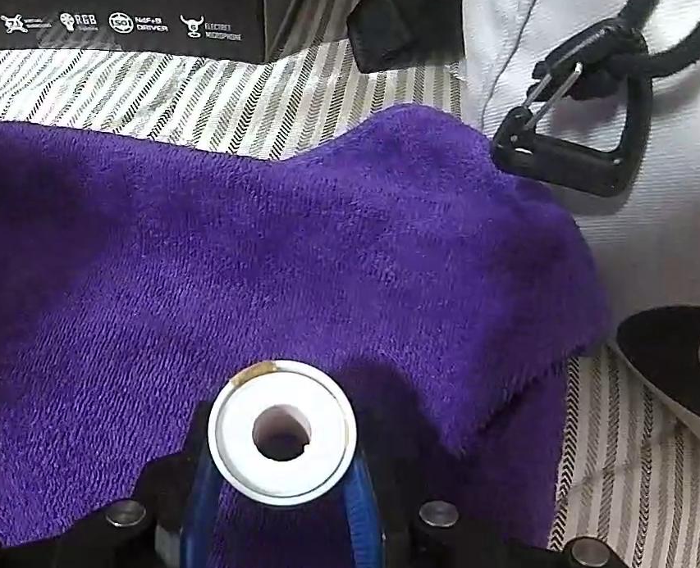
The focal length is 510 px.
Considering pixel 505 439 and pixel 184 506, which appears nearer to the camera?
pixel 184 506

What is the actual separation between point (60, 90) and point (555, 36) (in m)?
0.195

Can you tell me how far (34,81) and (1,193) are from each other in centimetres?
9.0

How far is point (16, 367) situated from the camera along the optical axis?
0.122 metres

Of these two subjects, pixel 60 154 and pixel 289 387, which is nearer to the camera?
pixel 289 387

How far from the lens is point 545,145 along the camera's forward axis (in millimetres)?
91

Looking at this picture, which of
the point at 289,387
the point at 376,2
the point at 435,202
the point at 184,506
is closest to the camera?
the point at 184,506

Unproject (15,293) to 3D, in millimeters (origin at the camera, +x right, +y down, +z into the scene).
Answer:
(-104, 3, 132)

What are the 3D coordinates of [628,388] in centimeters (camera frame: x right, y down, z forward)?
(9.3, 3.4, 14.7)

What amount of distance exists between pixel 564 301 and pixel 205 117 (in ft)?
0.476

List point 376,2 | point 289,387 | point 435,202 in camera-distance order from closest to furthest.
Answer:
point 289,387, point 435,202, point 376,2

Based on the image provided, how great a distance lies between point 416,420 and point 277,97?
135 mm

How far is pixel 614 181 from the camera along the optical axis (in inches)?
3.74

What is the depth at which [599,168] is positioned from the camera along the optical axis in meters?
0.094

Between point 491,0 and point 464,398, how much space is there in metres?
0.099

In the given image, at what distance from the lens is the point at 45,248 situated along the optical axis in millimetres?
138

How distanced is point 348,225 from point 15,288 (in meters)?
0.105

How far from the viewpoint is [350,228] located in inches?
4.88

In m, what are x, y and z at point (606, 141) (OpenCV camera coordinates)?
(0.054, -0.029, 0.092)

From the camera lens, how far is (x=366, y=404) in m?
0.129

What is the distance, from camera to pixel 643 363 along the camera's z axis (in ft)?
0.411

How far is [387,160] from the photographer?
130 mm

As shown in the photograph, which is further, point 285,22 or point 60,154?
point 285,22
